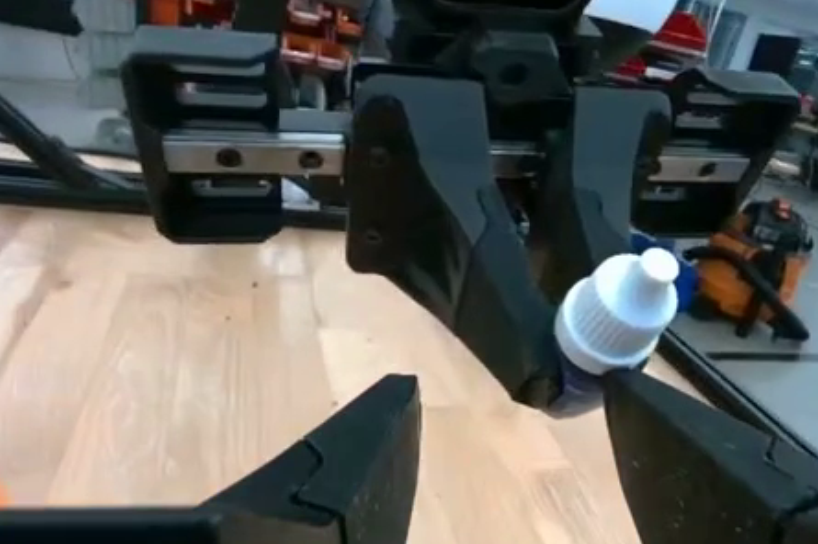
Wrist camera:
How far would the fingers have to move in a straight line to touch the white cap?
about 2.6 centimeters
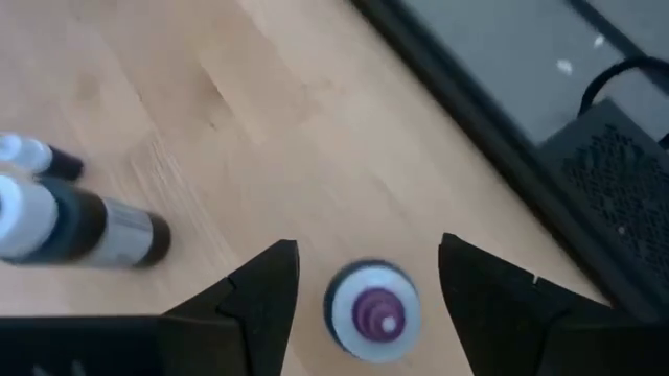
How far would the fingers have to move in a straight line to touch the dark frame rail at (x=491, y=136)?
about 13.2 centimeters
